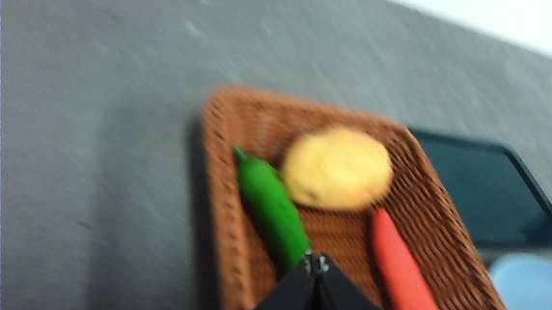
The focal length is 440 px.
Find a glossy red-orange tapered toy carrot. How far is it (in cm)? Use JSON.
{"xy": [410, 286], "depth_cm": 31.0}
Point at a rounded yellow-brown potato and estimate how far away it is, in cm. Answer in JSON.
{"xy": [335, 170], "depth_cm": 31.9}
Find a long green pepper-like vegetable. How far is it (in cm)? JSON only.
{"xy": [272, 211], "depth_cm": 30.1}
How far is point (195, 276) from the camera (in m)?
0.291
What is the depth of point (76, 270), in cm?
26.0
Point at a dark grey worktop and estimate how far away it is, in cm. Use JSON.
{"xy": [107, 140], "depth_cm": 33.1}
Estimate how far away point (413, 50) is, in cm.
70.5
